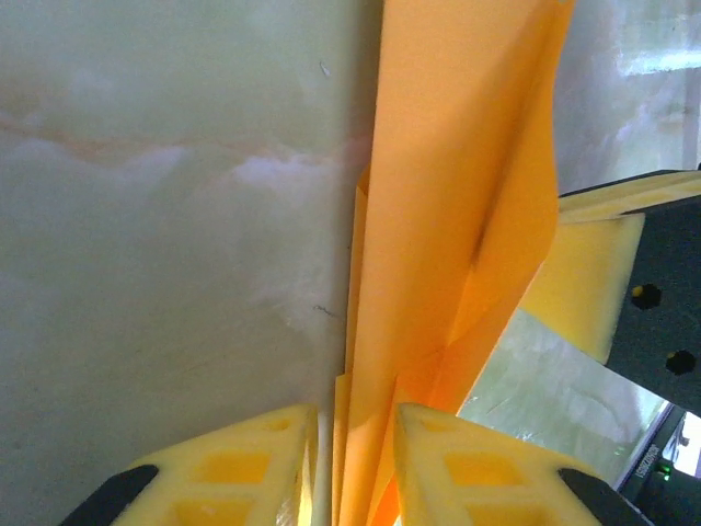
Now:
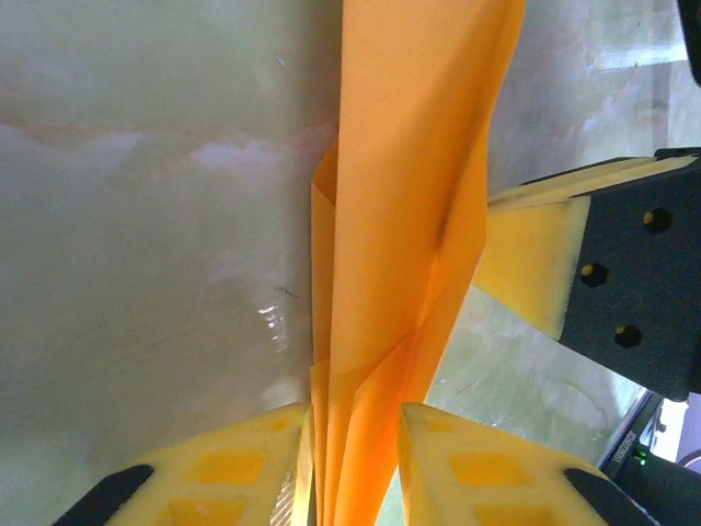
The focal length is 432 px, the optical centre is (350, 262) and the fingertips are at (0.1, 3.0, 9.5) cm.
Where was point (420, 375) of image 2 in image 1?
[451, 392]
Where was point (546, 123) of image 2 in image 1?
[581, 131]
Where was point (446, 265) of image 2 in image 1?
[484, 279]
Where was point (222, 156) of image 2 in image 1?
[265, 170]
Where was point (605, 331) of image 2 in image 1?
[656, 356]
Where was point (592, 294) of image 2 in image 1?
[643, 316]
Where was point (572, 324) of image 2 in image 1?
[620, 348]
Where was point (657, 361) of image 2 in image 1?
out of view
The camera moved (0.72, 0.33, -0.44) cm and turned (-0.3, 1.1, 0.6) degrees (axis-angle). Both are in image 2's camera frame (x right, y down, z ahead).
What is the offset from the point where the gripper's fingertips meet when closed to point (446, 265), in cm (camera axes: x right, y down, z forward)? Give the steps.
In image 1: (484, 279)
Lens distortion: small
With the camera's turn undone = (484, 279) rotated by (0.3, -1.1, -0.6) degrees = (475, 275)
Shift in x = 475 - 446 = 29 px
Pixels from centre = 475 - 350 = 125 px
Depth = (focal length × move right - pixels from centre × move ahead) / shift = (432 × 0.72 - 125 × (-0.44)) / 29 = (311.04 - (-55)) / 29 = 366.04 / 29 = 12.6 cm
Right of the camera = (x - centre x) × depth / focal length = (446 - 350) × 12.6 / 432 = 2.8 cm
Down from the camera = (y - centre y) × depth / focal length = (265 - 262) × 12.6 / 432 = 0.1 cm
From the fingertips = (right, down, depth) - fingertips = (2.8, 0.1, 12.6) - (0.1, 3.0, 9.5) = (2.7, -2.9, 3.1) cm
Between the fingers? no
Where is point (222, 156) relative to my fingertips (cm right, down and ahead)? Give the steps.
In image 1: (265, 170)
Lens distortion: small
With the camera's turn undone = (265, 170) rotated by (0.3, -1.1, -0.6) degrees = (255, 168)
Shift in x = 255 - 222 = 33 px
Pixels from centre = 255 - 350 = -95 px
Depth = (focal length × move right - pixels from centre × move ahead) / shift = (432 × 0.72 - (-95) × (-0.44)) / 33 = (311.04 - 41.8) / 33 = 269.24 / 33 = 8.2 cm
Right of the camera = (x - centre x) × depth / focal length = (222 - 350) × 8.2 / 432 = -2.4 cm
Down from the camera = (y - centre y) × depth / focal length = (156 - 262) × 8.2 / 432 = -2.0 cm
From the fingertips = (right, down, depth) - fingertips = (-2.4, -2.0, 8.2) - (0.1, 3.0, 9.5) = (-2.5, -5.0, -1.3) cm
Between the fingers? no
